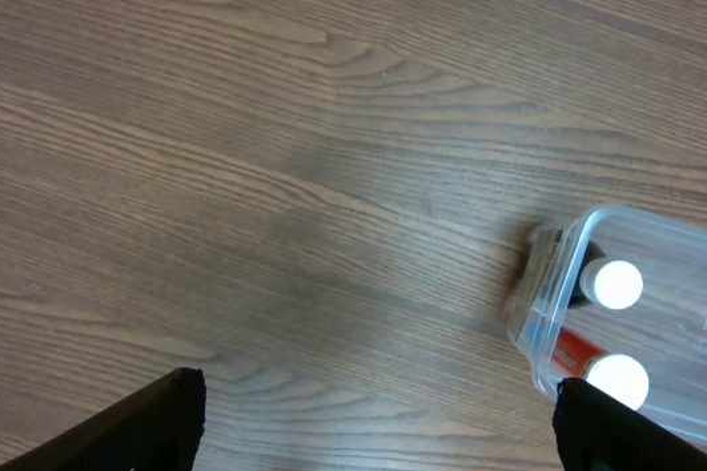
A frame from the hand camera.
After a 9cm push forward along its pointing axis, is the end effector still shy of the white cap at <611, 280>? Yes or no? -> yes
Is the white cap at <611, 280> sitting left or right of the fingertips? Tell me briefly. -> Right, as far as I can tell.
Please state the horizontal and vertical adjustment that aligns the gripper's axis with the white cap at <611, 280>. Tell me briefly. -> The gripper should go 14.0cm to the right and 6.2cm down.
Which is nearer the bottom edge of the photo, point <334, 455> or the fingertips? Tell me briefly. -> Point <334, 455> is closer to the bottom edge than the fingertips.
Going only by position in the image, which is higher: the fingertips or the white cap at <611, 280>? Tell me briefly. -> In the image, the white cap at <611, 280> appears higher than the fingertips.
